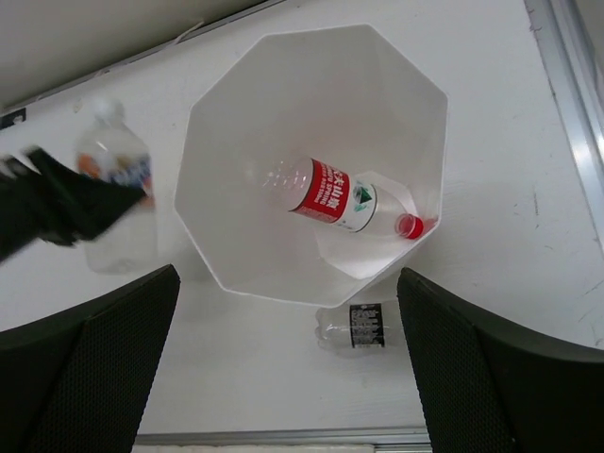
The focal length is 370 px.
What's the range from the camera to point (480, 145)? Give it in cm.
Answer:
50.1 centimeters
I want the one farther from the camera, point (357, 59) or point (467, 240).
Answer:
point (467, 240)
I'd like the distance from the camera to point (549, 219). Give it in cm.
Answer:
46.2 centimeters
